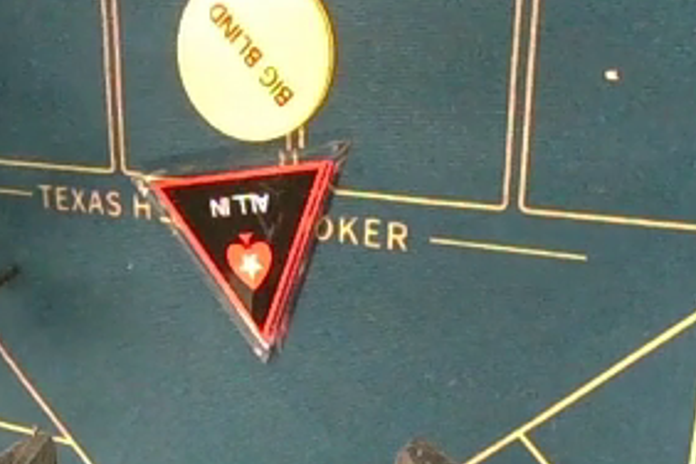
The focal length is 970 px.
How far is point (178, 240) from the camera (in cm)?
30.5
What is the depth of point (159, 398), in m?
0.329
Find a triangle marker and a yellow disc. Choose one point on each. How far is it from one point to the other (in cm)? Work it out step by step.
Triangle marker: pixel (248, 223), depth ≈ 28.2 cm
Yellow disc: pixel (255, 45), depth ≈ 26.8 cm
Gap across the image ≈ 4.8 cm
Depth gap = 28.2 - 26.8 = 1.4 cm
Total distance = √(gap across the image² + depth gap²) = √(4.8² + 1.4²) = 5.0 cm
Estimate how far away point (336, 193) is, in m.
0.272
